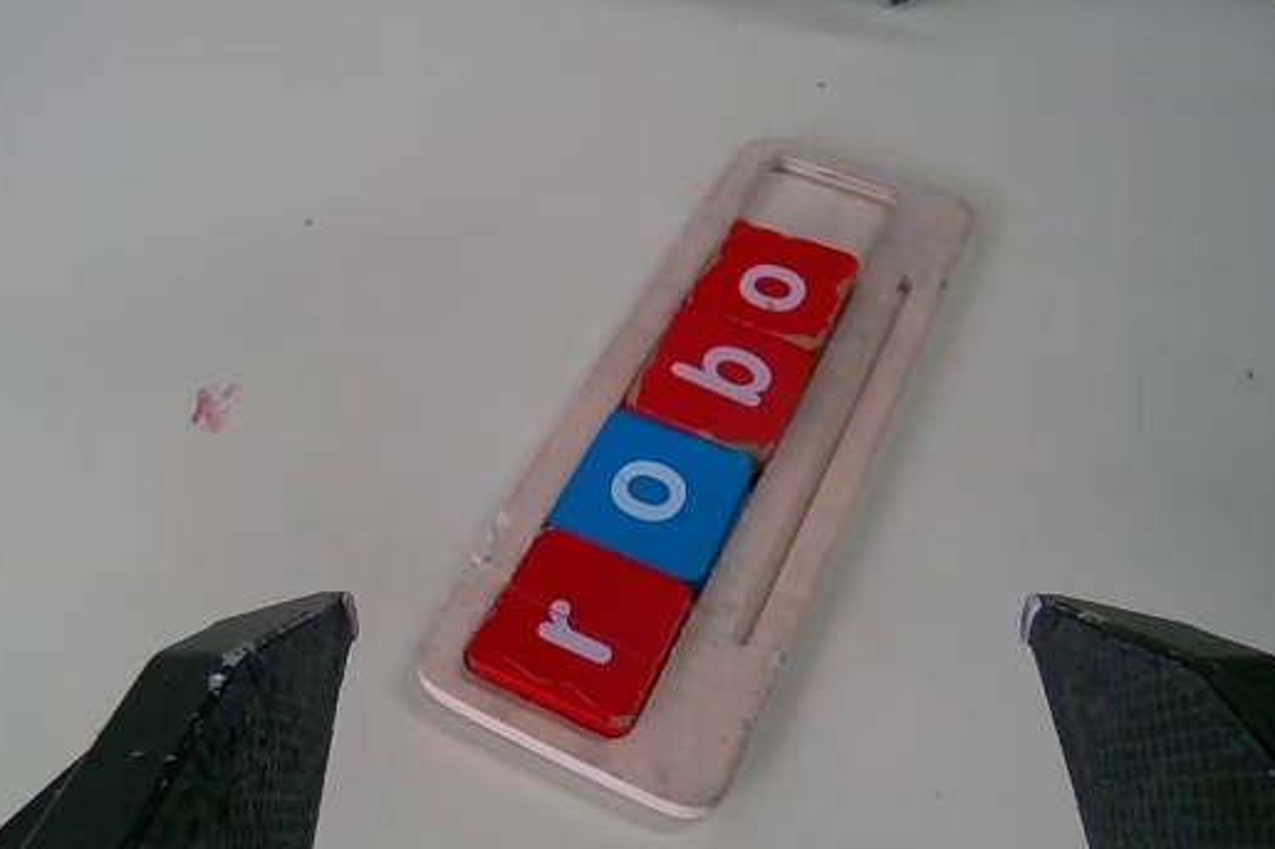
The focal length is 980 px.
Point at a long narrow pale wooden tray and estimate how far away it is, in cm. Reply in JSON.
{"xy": [904, 228], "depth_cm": 24.0}
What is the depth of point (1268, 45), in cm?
29.0
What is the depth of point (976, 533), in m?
0.202
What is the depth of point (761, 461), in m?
0.197
